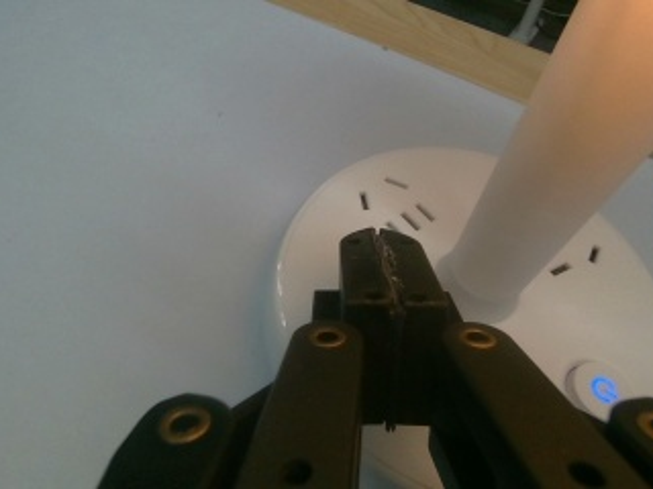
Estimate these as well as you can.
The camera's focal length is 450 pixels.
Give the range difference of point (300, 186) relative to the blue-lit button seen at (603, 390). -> The gap is 7.2 centimetres.
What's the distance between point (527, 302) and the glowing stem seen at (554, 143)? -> They're about 6.2 centimetres apart.
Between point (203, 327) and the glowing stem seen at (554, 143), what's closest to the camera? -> I'd say the glowing stem seen at (554, 143).
